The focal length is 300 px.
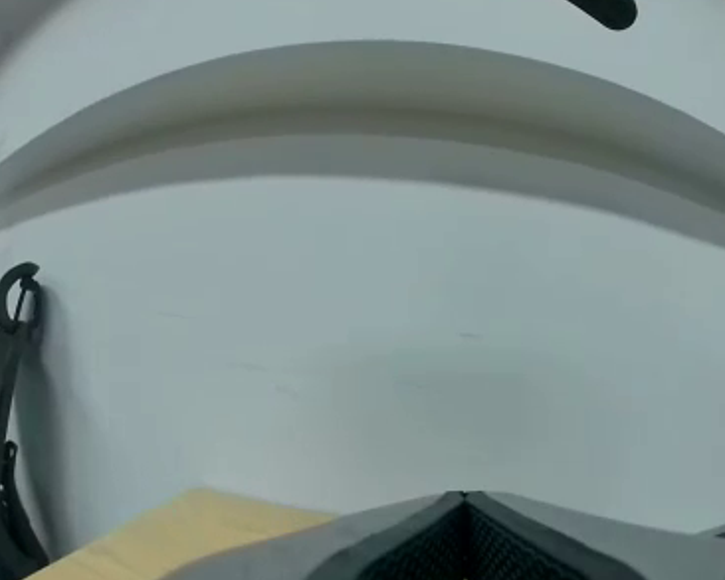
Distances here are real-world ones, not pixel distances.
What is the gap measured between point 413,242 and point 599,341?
398 mm

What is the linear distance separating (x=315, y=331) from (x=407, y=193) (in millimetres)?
306

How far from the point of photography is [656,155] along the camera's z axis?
1.487ft

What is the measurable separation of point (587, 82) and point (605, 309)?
427 millimetres

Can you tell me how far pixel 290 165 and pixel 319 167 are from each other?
0.067 meters

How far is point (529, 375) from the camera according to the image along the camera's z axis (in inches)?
17.48

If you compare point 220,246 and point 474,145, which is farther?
point 220,246

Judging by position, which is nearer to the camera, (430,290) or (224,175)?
(430,290)

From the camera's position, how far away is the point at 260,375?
0.548m

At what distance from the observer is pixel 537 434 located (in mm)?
415

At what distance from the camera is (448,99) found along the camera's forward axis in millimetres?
552

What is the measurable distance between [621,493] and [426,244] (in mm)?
630

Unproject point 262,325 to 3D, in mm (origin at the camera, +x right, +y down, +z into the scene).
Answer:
(-185, 62, 568)

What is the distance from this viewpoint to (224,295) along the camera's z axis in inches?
23.63

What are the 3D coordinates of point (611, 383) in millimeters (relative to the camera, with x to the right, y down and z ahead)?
(450, 162, 403)

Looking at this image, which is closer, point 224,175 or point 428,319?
point 428,319

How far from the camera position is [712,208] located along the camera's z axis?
0.425m

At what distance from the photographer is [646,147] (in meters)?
0.448

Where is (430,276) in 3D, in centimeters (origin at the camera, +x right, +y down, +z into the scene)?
(11.8, -2.6, 52.3)

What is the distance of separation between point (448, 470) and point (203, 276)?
601 mm

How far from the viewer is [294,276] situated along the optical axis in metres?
0.576
